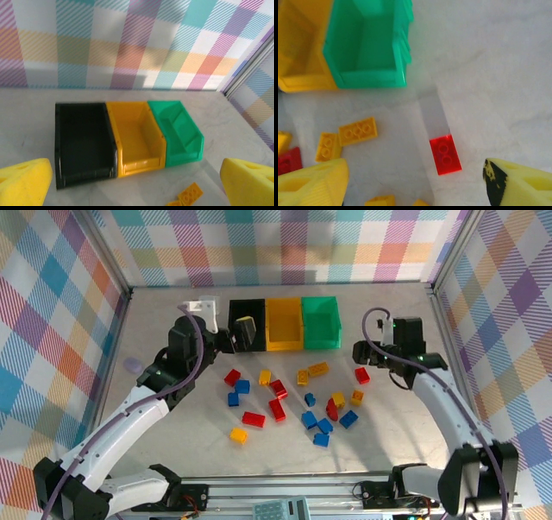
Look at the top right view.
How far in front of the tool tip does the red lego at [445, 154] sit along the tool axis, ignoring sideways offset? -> Approx. 10.3 cm.
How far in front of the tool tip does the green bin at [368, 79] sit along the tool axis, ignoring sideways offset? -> Approx. 18.8 cm.
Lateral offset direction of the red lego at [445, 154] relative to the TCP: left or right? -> Right.
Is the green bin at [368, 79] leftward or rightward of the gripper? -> Left.
